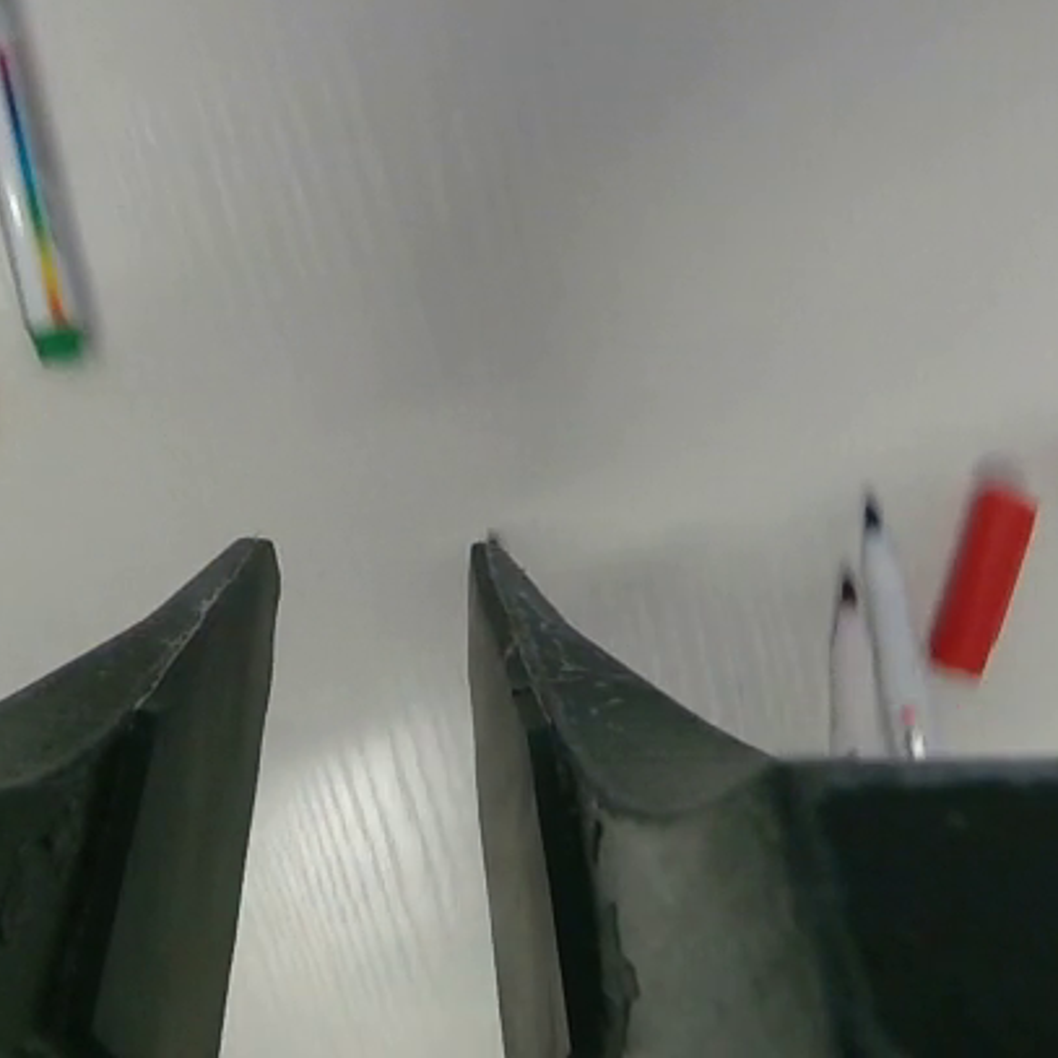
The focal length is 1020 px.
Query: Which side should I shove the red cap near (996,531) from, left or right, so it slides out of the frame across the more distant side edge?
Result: right
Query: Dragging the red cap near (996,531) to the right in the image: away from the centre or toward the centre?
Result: away from the centre
